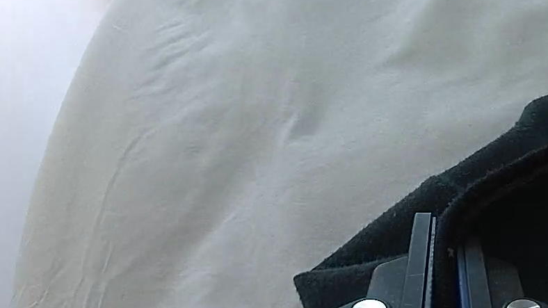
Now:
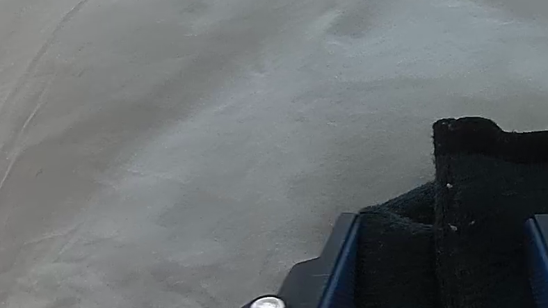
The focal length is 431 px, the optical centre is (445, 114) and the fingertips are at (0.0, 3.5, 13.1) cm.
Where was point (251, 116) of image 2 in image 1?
[250, 216]
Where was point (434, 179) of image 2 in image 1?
[365, 226]
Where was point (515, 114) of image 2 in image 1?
[431, 154]
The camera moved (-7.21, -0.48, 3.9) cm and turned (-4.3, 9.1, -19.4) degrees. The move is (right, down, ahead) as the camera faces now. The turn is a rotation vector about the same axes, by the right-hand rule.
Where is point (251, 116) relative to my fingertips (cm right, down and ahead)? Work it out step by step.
Same point in image 1: (250, 216)
Lens distortion: too large to triangulate
Depth by eye ≈ 15.4 cm
Right of the camera ≈ -7.5 cm
Down from the camera ≈ 0.1 cm
Offset = (right, down, depth) - fingertips = (-7.5, 0.1, 15.4) - (0.0, 3.5, 13.1) = (-7.5, -3.4, 2.3) cm
Would closing now pinch that exact spot? no
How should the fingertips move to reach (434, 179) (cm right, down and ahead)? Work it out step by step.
Same point in image 1: (365, 226)
Lens distortion: small
With the camera's turn undone = (365, 226) rotated by (4.3, -9.1, 19.4) degrees = (265, 152)
Disparity in x = 265 - 434 = -169 px
Pixels from centre = 265 - 445 = -180 px
Depth = (focal length · move right - pixels from centre · move ahead) / disparity = (431 · (-7.21) - (-180) · 3.9) / (-169) = (-3107.51 - (-702)) / (-169) = -2405.51 / (-169) = 14.2 cm
Right of the camera = (x - centre x) · depth / focal length = (434 - 445) · 14.2 / 431 = -0.4 cm
Down from the camera = (y - centre y) · depth / focal length = (179 - 114) · 14.2 / 431 = 2.1 cm
Offset = (right, down, depth) - fingertips = (-0.4, 2.1, 14.2) - (0.0, 3.5, 13.1) = (-0.4, -1.4, 1.1) cm
Would closing now pinch that exact spot? no
